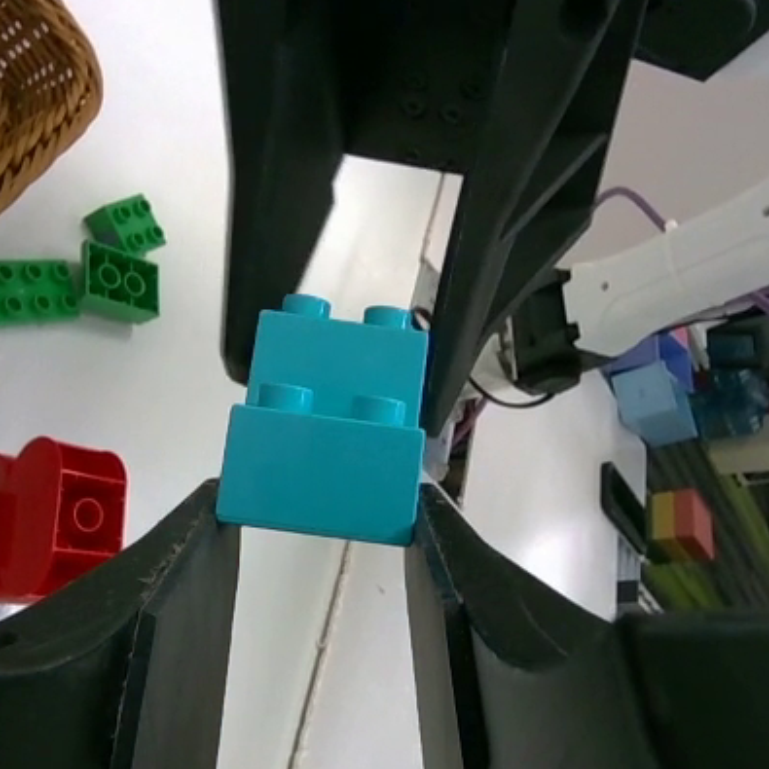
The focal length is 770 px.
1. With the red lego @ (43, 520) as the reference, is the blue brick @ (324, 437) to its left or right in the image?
Right
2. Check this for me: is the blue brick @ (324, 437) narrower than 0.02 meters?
No
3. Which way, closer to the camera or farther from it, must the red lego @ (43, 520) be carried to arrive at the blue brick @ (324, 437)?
Closer
